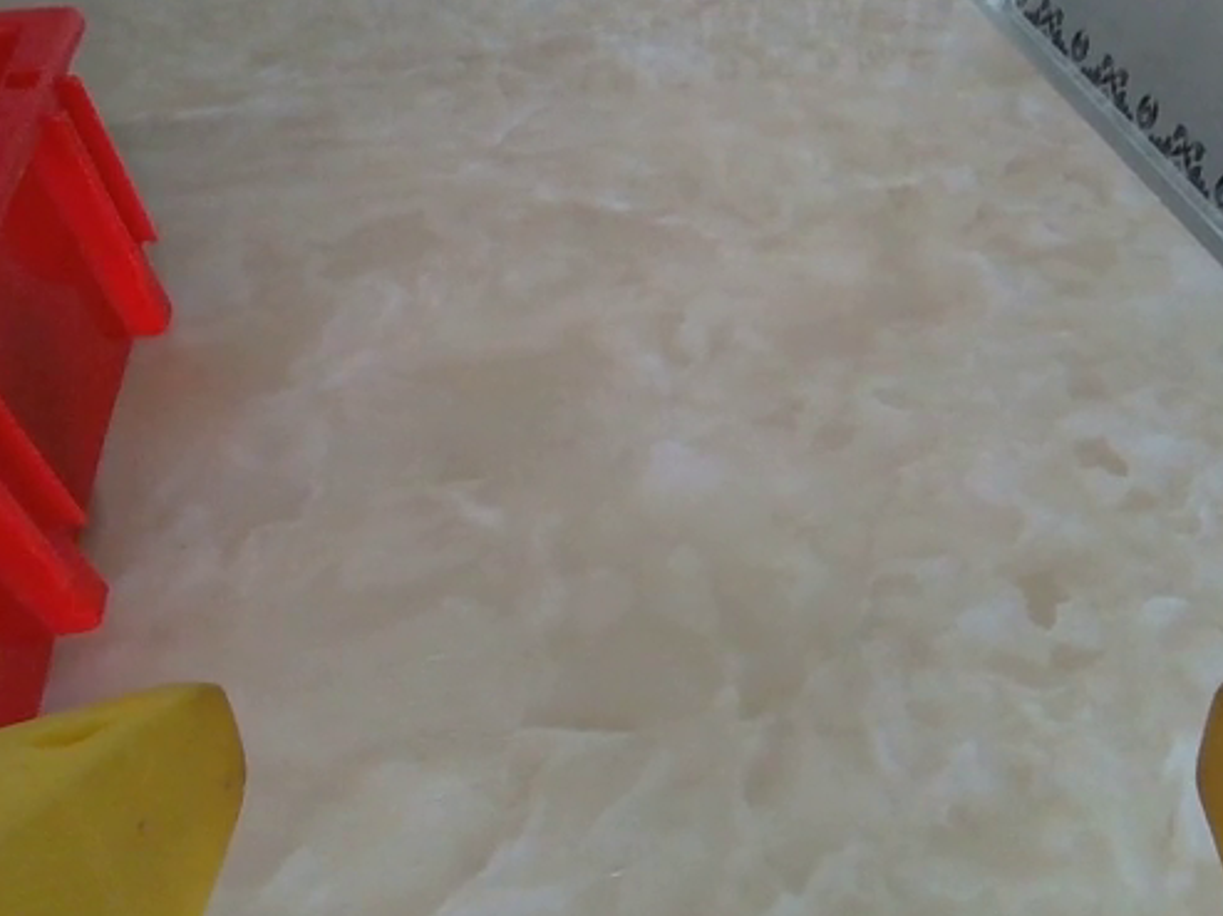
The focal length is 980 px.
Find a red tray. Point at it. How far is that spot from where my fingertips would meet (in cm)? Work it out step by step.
Where the fingertips would meet: pixel (726, 734), depth ≈ 9.3 cm
Red tray: pixel (43, 291), depth ≈ 21.0 cm
Ahead = object depth − fingertip depth = 21.0 − 9.3 = 11.7 cm
Right of the fingertips ≈ -14.8 cm
Down from the fingertips ≈ -5.1 cm
Straight-line distance = √(ahead² + right² + down²) = √(11.7² + (-14.8)² + (-5.1)²) = 19.5 cm
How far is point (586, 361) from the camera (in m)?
0.267
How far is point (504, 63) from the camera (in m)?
0.372
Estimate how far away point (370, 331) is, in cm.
27.1
